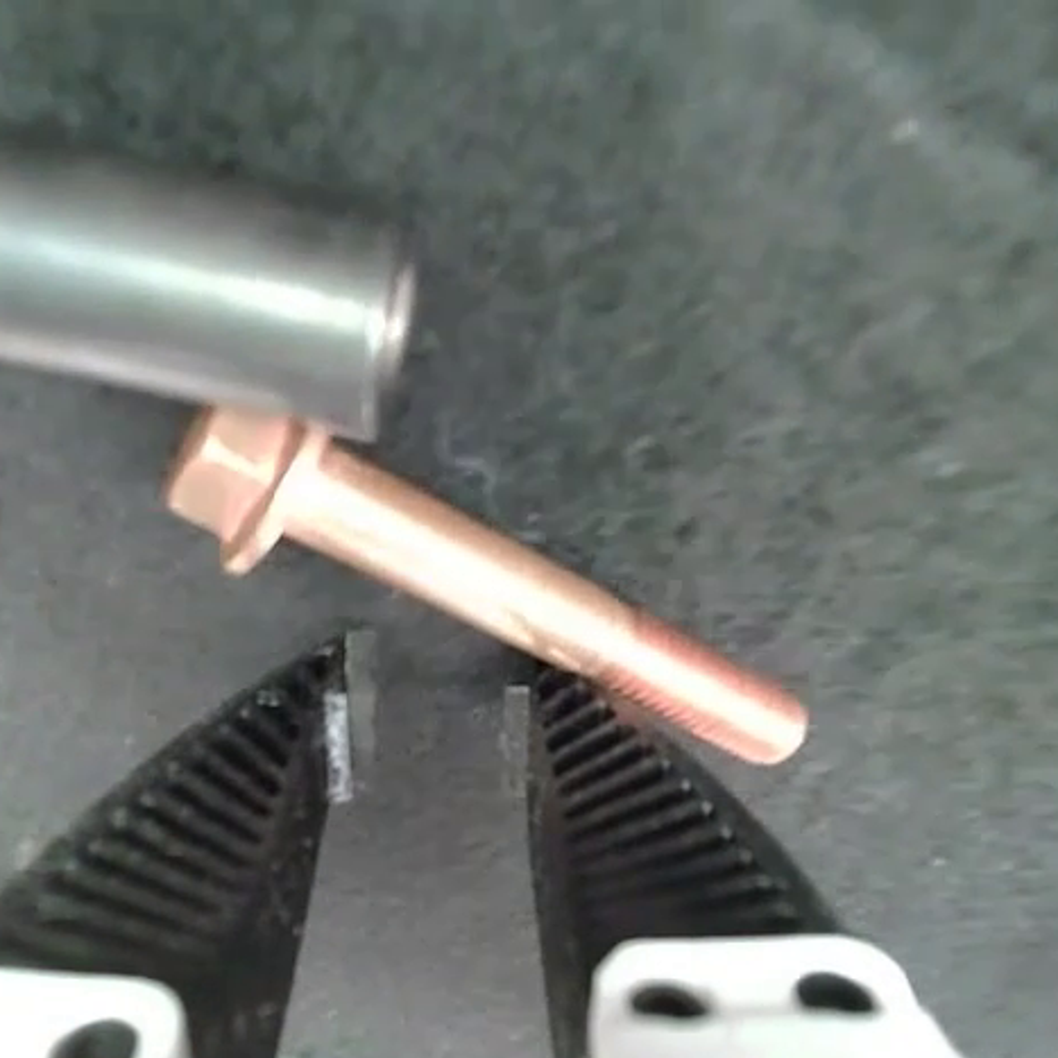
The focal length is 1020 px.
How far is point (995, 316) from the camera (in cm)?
9.3
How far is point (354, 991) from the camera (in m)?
0.218
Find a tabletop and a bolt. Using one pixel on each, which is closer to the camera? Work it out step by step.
Tabletop: at (927, 340), depth ≈ 9.6 cm
Bolt: at (474, 590), depth ≈ 12.0 cm
Depths: 9.6 < 12.0
Answer: tabletop
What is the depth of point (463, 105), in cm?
9.2
